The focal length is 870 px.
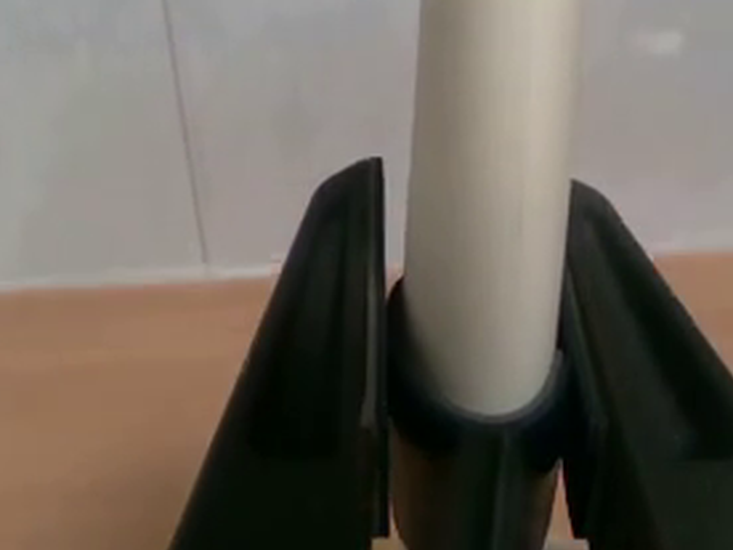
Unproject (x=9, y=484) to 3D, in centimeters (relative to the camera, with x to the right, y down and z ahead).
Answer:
(-20.5, 12.0, 50.8)

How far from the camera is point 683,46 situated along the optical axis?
611mm

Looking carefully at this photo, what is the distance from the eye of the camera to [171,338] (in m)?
0.613

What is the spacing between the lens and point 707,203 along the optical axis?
2.274 feet

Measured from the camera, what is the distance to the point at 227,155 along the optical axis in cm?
64.8

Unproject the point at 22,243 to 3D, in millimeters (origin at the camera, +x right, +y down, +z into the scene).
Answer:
(-268, -26, 685)

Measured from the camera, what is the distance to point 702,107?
2.104 ft

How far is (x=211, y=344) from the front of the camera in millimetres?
611

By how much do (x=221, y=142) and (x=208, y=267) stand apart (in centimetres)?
10.7

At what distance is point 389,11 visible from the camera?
0.586 meters

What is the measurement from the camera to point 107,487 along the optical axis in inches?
19.90

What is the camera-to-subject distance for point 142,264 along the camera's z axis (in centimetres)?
68.6

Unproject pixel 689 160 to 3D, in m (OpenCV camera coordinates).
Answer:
(0.255, -0.090, 0.668)

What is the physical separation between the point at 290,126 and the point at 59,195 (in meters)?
0.185

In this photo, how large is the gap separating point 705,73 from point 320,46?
284 mm

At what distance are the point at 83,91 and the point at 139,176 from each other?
76mm

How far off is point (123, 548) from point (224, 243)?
281 millimetres

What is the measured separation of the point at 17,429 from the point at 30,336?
91mm
